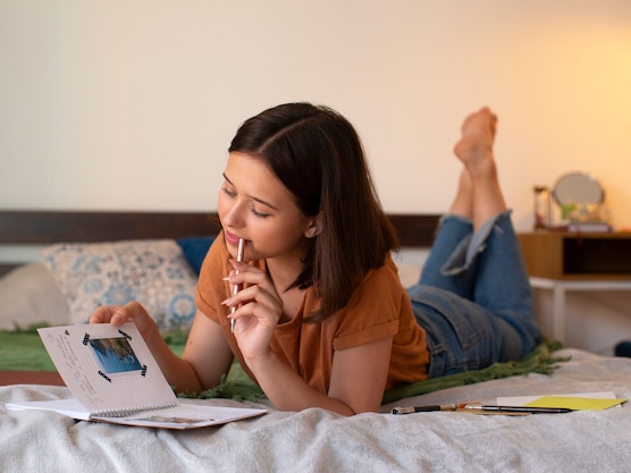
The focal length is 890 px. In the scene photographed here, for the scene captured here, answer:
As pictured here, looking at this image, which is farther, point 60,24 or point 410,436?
point 60,24

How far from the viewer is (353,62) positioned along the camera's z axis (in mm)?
3323

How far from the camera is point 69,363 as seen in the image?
1198 mm

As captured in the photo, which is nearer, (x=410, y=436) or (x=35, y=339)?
(x=410, y=436)

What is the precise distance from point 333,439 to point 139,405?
32 cm

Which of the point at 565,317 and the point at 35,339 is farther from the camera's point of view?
the point at 565,317

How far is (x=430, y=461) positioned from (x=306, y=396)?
325 millimetres

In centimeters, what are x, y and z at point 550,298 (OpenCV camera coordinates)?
(92, 24, 348)

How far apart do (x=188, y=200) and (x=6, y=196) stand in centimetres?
64

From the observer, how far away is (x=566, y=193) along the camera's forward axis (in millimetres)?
3423

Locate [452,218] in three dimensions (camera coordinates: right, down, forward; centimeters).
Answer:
(38, -5, 250)

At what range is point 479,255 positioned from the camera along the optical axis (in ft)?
7.63

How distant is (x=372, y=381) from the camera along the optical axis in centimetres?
138

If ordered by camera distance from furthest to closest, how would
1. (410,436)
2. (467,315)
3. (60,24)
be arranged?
(60,24), (467,315), (410,436)

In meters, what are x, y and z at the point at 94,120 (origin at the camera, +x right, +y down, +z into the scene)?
(-0.79, -0.41, 3.17)

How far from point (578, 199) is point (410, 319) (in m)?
2.04

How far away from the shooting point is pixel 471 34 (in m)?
3.39

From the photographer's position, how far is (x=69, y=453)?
997 millimetres

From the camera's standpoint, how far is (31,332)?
101 inches

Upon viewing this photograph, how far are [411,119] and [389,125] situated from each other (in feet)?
0.28

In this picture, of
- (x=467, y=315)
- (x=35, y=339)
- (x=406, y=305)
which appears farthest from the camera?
(x=35, y=339)

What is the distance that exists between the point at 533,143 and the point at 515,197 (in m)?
0.22

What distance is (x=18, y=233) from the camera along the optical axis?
308 centimetres
